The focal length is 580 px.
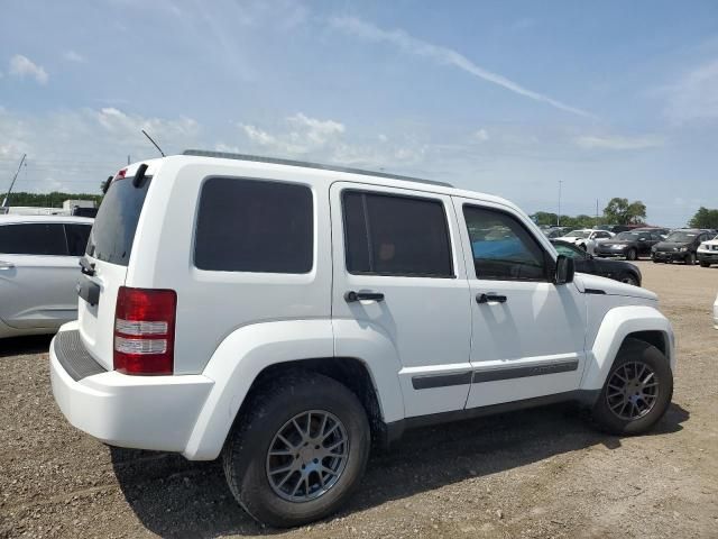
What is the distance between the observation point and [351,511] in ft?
10.9

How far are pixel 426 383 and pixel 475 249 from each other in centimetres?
96

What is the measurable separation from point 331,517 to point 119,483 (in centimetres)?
136

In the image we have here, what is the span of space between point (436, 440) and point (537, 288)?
55.8 inches

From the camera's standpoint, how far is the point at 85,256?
374 centimetres

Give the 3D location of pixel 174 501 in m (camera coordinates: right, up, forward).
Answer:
(-1.07, -1.35, 3.35)

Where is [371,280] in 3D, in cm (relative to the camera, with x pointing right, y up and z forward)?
(7, -6, 329)

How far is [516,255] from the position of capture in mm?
4047

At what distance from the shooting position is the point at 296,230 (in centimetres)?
315

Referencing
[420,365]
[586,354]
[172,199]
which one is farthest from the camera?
[586,354]

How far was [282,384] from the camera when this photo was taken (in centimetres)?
304

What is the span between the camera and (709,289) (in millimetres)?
16109

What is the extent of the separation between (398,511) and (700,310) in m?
10.7

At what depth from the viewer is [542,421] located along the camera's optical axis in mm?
5000

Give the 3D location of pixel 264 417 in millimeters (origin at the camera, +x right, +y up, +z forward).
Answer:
(-481, -749, 2920)

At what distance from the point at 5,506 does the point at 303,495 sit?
1670 millimetres

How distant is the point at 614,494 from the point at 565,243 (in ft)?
32.2

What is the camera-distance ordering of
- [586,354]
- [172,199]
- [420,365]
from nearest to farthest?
[172,199] < [420,365] < [586,354]

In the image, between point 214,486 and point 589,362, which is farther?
point 589,362

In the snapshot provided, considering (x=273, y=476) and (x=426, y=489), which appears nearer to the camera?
(x=273, y=476)

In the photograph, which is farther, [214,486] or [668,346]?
[668,346]

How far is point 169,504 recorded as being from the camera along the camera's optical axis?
331 centimetres

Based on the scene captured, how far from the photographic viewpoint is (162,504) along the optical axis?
3.31m
